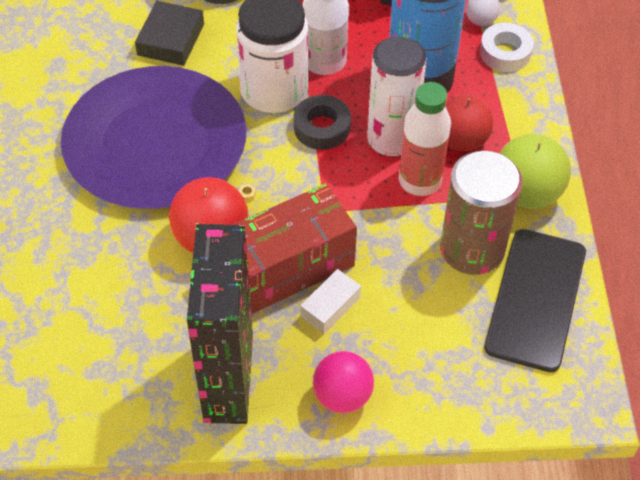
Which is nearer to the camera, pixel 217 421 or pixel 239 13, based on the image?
pixel 217 421

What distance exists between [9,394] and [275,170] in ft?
1.18

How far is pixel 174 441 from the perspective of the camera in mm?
1066

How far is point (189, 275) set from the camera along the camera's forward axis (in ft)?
3.83

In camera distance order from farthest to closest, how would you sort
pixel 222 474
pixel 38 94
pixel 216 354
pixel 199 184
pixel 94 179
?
1. pixel 222 474
2. pixel 38 94
3. pixel 94 179
4. pixel 199 184
5. pixel 216 354

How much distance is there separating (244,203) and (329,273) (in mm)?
109

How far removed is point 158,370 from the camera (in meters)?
1.11

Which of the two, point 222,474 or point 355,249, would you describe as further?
point 222,474

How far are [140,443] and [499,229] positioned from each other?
387 mm

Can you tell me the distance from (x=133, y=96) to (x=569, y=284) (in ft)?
1.68

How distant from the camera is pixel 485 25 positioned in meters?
1.35

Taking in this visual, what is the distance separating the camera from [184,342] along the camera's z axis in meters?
1.12

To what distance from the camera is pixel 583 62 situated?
226.4 cm

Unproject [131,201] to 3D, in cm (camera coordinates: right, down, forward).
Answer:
(-19.3, -3.9, 120.2)

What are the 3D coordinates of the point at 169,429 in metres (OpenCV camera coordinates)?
(-0.138, 0.173, 1.073)

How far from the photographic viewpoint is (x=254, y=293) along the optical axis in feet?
3.66

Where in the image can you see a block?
[330,301]

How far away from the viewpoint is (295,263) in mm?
1112
